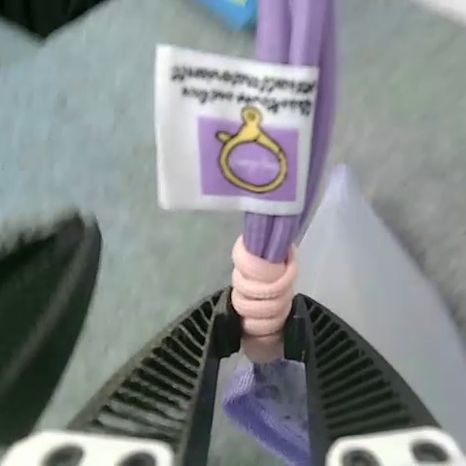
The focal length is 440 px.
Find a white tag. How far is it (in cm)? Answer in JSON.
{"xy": [233, 116], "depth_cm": 8.1}
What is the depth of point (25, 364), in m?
0.116
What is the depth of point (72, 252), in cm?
14.7
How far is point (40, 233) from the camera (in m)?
0.144
